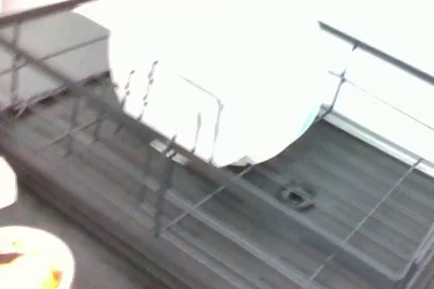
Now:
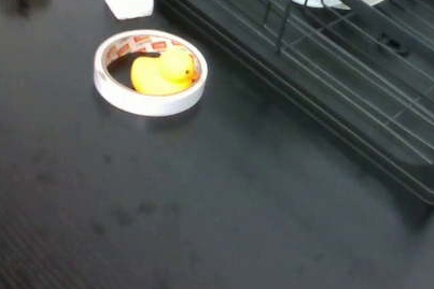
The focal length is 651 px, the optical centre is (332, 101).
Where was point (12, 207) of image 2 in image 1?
out of view
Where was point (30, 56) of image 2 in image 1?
out of view
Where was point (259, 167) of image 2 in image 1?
out of view
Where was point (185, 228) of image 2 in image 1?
out of view
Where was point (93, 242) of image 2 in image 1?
out of view
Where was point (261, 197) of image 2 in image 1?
out of view
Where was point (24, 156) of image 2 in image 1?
out of view
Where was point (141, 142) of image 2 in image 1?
out of view
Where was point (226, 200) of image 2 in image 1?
out of view
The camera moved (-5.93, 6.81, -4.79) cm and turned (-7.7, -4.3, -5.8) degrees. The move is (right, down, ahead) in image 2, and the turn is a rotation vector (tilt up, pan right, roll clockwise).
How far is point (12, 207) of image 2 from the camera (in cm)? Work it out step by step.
Same point in image 1: out of view, so can't triangulate
Depth by eye ≈ 43.5 cm
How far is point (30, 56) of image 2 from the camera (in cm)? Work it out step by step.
Same point in image 1: out of view, so can't triangulate
Depth by eye ≈ 54.5 cm
